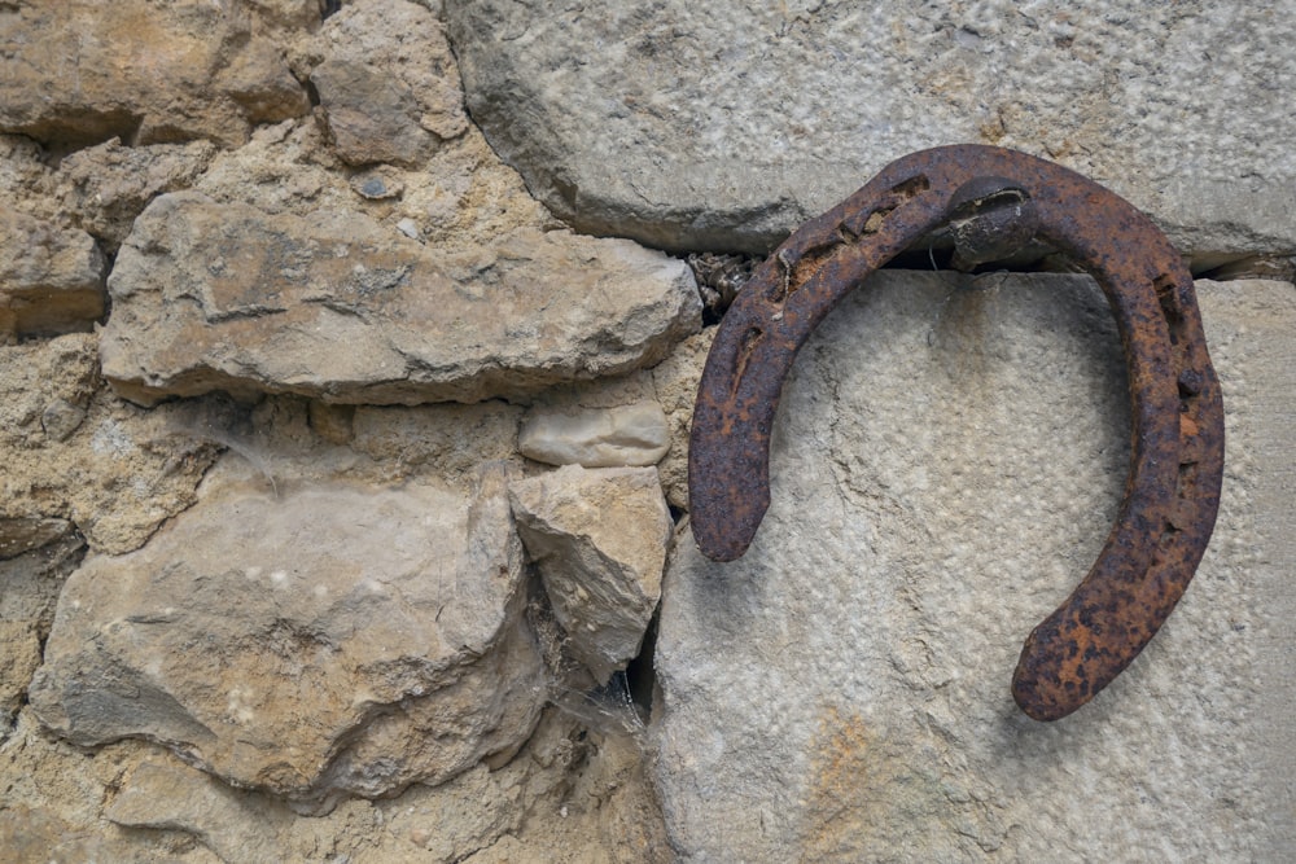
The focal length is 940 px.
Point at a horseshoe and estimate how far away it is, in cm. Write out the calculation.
Position in the image: (988, 233)
Edges: (782, 245), (1209, 529)
Apparent span = √((1209 − 782)² + (529 − 245)²) = 513 px
Real span ≈ 12.7 cm
Depth = focal length × real span / apparent span = 940 × 12.7 / 513 = 23.3 cm
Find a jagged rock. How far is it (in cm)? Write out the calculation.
Position in the image: (376, 307)
Edges: (117, 302), (697, 312)
Apparent span = √((697 − 117)² + (312 − 302)²) = 580 px
Real span ≈ 15.2 cm
Depth = focal length × real span / apparent span = 940 × 15.2 / 580 = 24.6 cm
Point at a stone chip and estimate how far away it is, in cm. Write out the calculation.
Position in the image: (598, 553)
Edges: (577, 465), (618, 667)
Apparent span = √((618 − 577)² + (667 − 465)²) = 206 px
Real span ≈ 5.5 cm
Depth = focal length × real span / apparent span = 940 × 5.5 / 206 = 25.1 cm
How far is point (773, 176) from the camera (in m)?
0.25
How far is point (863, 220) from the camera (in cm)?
23.7
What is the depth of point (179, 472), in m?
0.26
